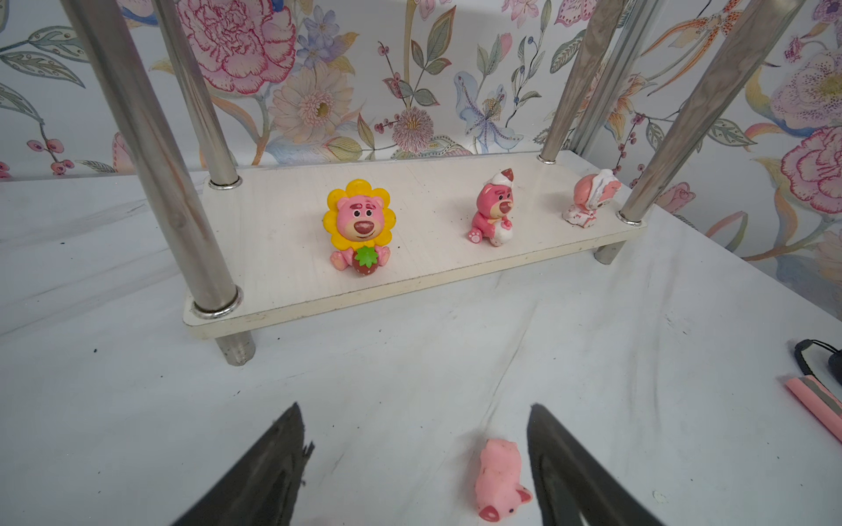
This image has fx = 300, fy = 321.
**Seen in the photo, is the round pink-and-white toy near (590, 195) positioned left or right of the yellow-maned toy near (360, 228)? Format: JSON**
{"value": "right"}

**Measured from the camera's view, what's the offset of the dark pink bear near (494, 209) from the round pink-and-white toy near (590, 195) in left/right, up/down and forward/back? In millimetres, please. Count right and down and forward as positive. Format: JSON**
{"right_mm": -115, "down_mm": 20, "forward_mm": -42}

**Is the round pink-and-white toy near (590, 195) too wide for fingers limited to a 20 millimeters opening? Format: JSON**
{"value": true}

